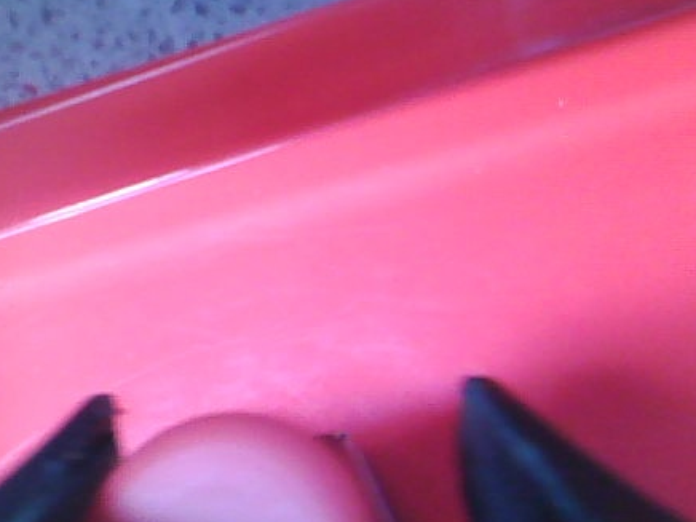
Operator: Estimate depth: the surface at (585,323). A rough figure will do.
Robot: Around 16 centimetres.
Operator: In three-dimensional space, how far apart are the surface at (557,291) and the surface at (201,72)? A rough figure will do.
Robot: Around 9 centimetres.
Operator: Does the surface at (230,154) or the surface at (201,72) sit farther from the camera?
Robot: The surface at (230,154).
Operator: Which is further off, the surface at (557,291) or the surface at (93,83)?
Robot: The surface at (557,291).
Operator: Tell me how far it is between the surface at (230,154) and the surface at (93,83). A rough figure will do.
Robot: Around 5 centimetres.
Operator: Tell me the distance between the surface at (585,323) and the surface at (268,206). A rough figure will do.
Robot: Around 7 centimetres.
